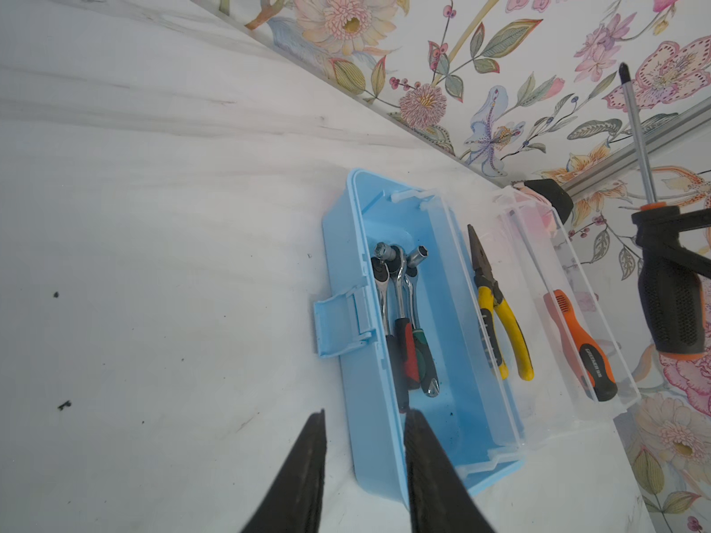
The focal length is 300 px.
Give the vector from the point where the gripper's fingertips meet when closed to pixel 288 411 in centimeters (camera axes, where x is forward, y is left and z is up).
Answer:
(14.4, 5.5, -5.8)

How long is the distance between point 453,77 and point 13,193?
1.784 feet

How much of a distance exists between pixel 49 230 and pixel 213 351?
12.7 centimetres

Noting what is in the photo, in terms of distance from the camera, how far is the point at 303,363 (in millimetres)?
262

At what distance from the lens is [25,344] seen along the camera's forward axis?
0.18 metres

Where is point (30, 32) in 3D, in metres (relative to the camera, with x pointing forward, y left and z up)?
(0.243, 0.257, 0.174)

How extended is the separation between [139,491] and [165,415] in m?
0.04

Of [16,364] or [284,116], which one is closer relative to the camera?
[16,364]

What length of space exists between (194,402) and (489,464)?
223 millimetres

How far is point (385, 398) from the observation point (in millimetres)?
211

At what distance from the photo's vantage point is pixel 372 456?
0.23 m

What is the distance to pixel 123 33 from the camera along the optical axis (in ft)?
0.94

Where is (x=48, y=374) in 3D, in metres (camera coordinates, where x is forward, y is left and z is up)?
(0.179, 0.174, -0.057)

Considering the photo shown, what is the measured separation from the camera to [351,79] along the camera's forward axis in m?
0.49

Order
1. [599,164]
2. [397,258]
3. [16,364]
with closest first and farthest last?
1. [16,364]
2. [397,258]
3. [599,164]

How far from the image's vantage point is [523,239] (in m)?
0.34

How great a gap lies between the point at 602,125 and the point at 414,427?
0.77 meters

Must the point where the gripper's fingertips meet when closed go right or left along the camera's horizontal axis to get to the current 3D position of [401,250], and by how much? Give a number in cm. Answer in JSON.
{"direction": "right", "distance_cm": 5.1}

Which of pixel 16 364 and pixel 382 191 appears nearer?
pixel 16 364

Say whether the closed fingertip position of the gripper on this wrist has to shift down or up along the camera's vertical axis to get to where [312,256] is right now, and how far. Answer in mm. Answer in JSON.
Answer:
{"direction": "up", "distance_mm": 59}

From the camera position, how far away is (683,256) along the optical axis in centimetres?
18.1

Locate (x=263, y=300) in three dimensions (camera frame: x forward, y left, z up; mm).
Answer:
(264, 79, -27)

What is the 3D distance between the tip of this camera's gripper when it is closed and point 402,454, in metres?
0.13

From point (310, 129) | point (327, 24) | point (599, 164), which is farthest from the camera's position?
point (599, 164)

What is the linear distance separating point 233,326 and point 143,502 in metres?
0.11

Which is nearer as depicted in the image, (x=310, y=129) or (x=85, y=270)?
(x=85, y=270)

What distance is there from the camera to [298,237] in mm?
308
